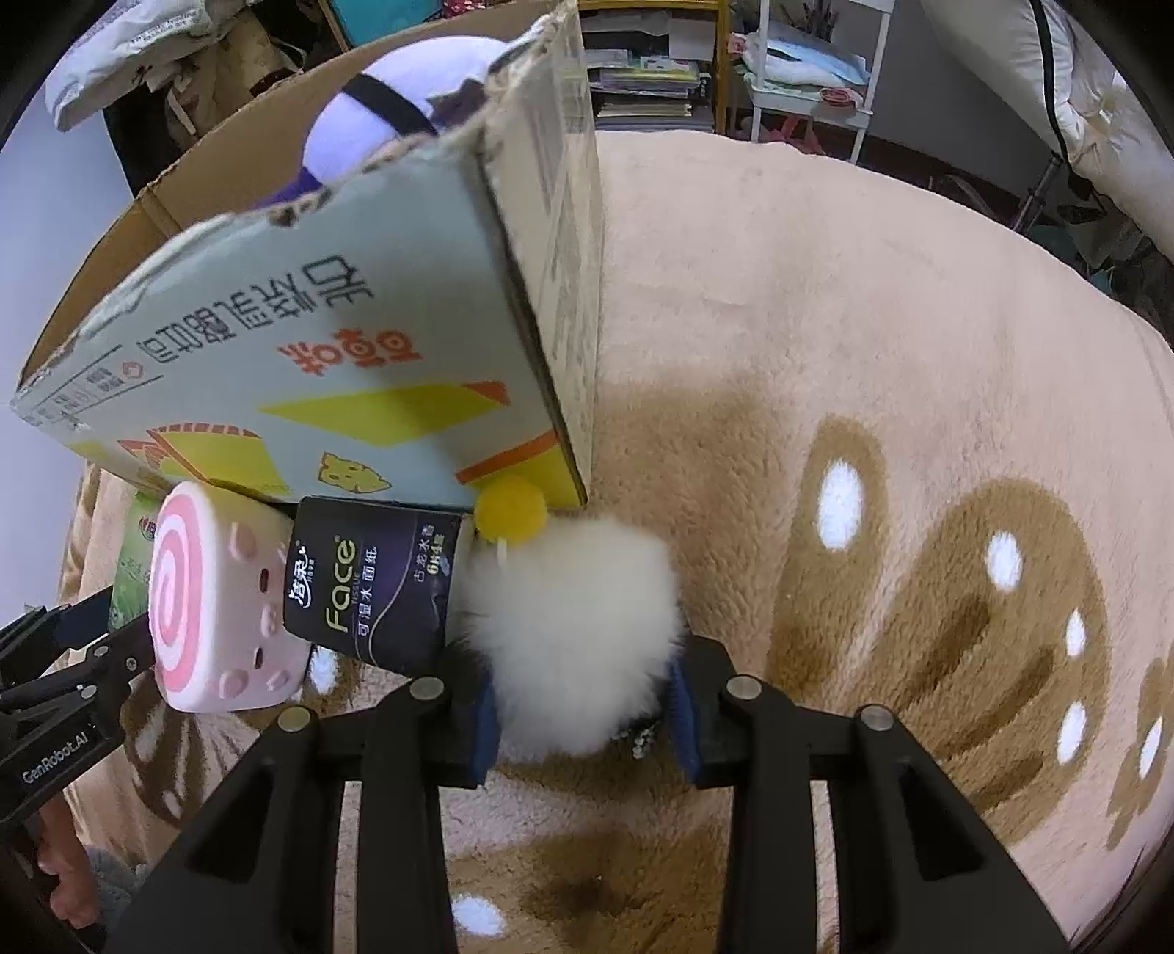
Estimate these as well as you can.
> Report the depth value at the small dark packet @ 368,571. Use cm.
11.1 cm or so.
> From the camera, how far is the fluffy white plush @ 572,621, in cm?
Roughly 8.4 cm from the viewpoint.
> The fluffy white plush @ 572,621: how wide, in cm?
Best guess: 4.2 cm.
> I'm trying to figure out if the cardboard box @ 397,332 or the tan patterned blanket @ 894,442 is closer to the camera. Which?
The cardboard box is the nearer one.
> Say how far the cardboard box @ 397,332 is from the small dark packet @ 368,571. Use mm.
Estimated: 77 mm.
